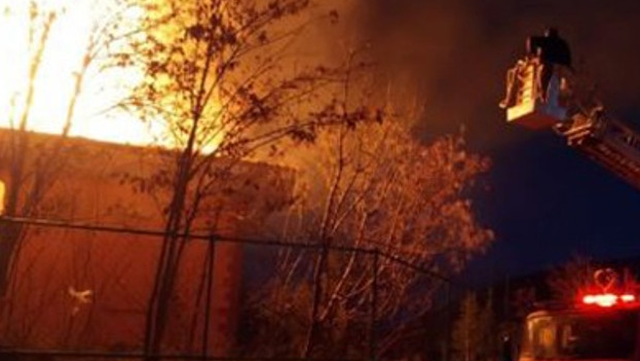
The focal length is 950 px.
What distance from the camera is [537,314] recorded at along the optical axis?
13519mm

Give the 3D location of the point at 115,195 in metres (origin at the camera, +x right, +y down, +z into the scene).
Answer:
(-3.37, 0.23, 16.57)

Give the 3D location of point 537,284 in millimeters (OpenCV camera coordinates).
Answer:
(12189, 5835, 52916)

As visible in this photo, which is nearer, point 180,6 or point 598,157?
point 180,6

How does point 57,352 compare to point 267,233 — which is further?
point 267,233

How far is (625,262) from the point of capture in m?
56.8

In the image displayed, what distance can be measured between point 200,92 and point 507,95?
224 inches

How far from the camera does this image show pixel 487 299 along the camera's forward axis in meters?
47.0

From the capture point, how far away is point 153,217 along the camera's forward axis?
57.2 feet

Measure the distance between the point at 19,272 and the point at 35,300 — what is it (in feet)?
1.48

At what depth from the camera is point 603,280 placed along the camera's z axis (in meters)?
14.4

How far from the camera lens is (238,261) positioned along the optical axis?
18249 millimetres

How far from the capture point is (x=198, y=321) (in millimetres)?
16231

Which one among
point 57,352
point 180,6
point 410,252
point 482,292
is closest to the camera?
point 57,352

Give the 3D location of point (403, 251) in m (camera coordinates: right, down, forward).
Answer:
(1.71, 1.44, 19.58)

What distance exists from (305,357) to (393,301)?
22.1 feet

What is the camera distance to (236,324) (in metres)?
17.4

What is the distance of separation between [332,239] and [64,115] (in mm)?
6112

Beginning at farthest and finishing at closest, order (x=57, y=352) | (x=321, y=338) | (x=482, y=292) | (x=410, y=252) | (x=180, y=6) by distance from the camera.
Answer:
(x=482, y=292) → (x=410, y=252) → (x=321, y=338) → (x=180, y=6) → (x=57, y=352)

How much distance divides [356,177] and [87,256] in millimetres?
5690

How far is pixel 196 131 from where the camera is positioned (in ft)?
43.1

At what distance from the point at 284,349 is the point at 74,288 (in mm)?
3341

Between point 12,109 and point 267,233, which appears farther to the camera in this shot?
point 267,233
